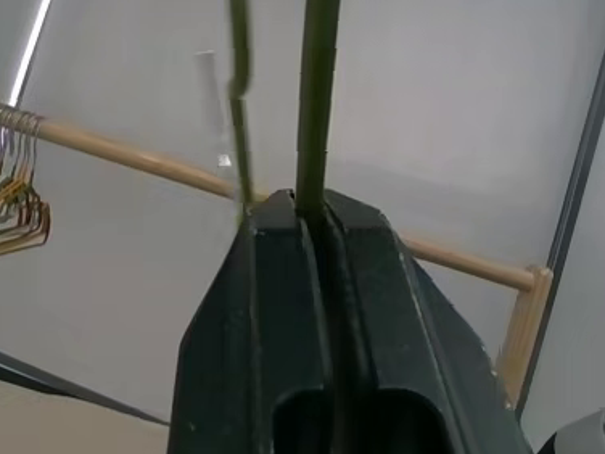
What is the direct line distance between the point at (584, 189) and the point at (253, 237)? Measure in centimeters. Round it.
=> 128 cm
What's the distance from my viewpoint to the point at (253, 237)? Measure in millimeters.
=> 77 mm
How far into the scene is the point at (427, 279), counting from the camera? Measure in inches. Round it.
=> 3 in
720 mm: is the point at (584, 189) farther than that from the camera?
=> Yes
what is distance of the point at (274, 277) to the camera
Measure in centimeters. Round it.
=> 7 cm
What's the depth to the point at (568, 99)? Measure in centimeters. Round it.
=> 124 cm
